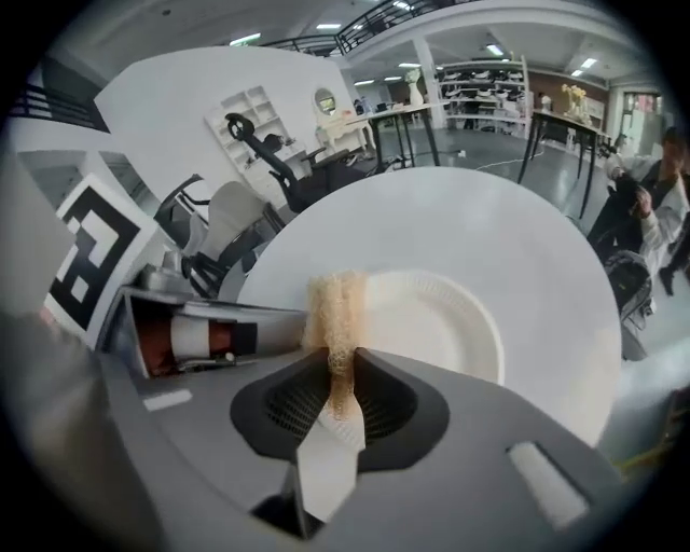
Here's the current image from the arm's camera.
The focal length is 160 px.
<question>Distance of the surface at <398, 171> from the lens? Give it in cm. Use a full sentence.</question>
<answer>The range from the camera to the surface at <398, 171> is 29.1 cm.</answer>
<question>Tell me how far it is between the surface at <464, 201> and the surface at <326, 129>. Give it in cm. Use a full sentence.</question>
<answer>From the surface at <464, 201> to the surface at <326, 129> it is 280.6 cm.</answer>
<question>Distance of the surface at <289, 333> from camera < 20 cm?</question>
<answer>yep</answer>
<question>Now find how far the surface at <398, 171> is from the surface at <336, 197>. Give it in cm. Use a full sentence.</question>
<answer>The distance from the surface at <336, 197> to the surface at <398, 171> is 13.6 cm.</answer>
<question>What's the distance from my viewpoint to the surface at <309, 124>? Give it in cm. Use a full sentence.</question>
<answer>The z-distance from the camera to the surface at <309, 124> is 202.5 cm.</answer>
<question>Given the surface at <303, 404> and the surface at <464, 201>, return the one closer to the camera. Use a full sentence.</question>
<answer>The nearer to the camera, of the surface at <303, 404> and the surface at <464, 201>, is the surface at <303, 404>.</answer>
